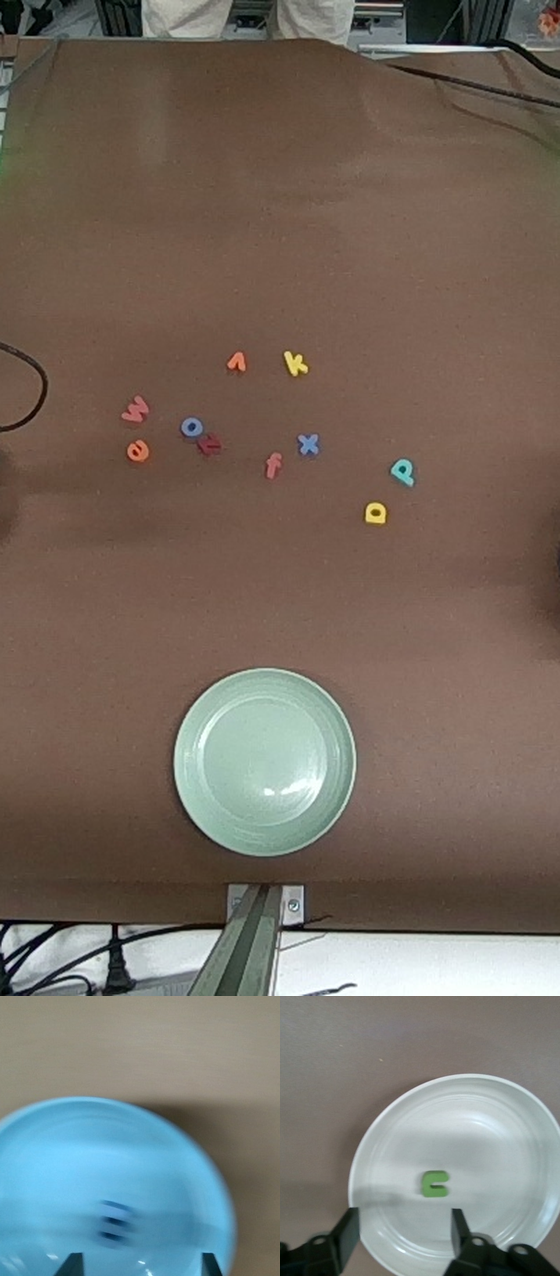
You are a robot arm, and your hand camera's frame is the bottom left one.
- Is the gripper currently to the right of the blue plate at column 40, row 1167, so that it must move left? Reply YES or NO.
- YES
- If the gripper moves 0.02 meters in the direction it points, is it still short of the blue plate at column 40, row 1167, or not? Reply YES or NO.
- YES
